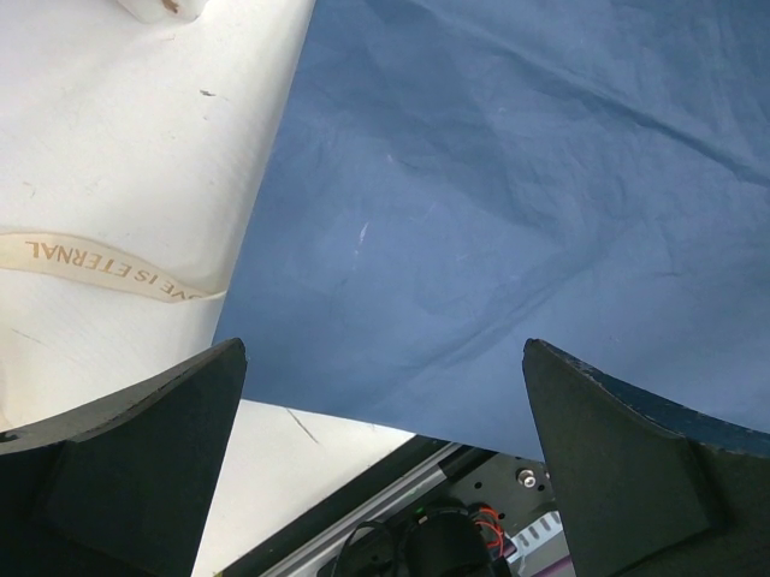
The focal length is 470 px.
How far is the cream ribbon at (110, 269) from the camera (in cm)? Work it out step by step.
Physical size: about 2.4 cm
Opposite edges: (106, 287), (115, 248)
Size in pixels = sqrt((115 - 106)^2 + (287 - 248)^2) = 40 px
Depth = focal length * physical size / size in pixels = 470 * 2.4 / 40 = 28.2 cm
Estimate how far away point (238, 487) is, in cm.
34.1
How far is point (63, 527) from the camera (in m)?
0.067
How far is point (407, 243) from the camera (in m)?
0.309
